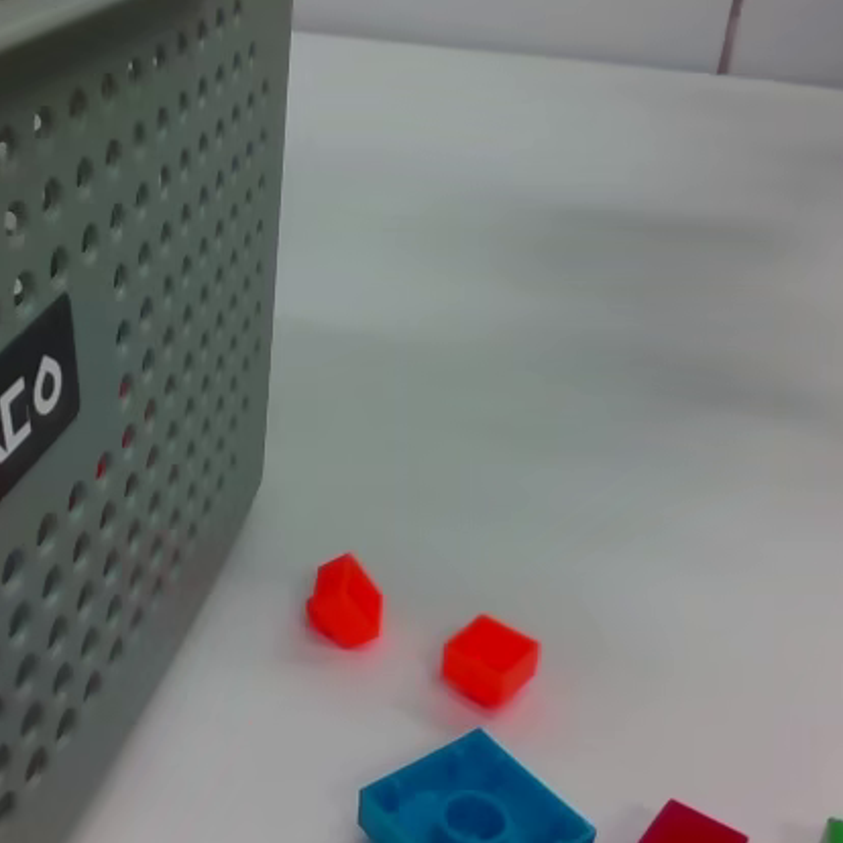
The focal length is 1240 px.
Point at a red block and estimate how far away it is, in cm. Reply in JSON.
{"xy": [345, 605], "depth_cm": 28.7}
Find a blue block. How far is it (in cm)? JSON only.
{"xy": [463, 823], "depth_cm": 24.0}
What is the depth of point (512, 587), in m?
0.32
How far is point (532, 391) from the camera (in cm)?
40.3
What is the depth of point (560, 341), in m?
0.43
